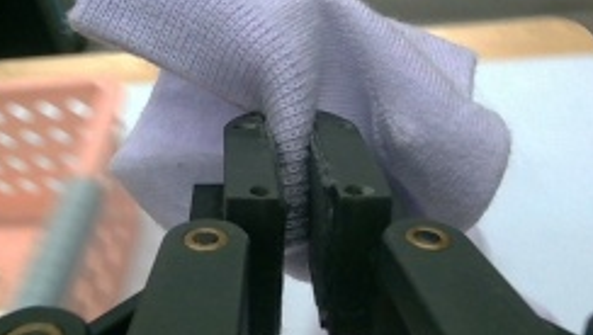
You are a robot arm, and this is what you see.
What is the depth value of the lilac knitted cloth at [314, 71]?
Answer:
0.104 meters
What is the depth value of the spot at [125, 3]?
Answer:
0.104 meters
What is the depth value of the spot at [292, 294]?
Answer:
0.239 meters
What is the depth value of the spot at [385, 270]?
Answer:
0.074 meters
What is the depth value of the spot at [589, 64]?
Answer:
0.334 meters
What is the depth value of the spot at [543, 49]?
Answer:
0.377 meters
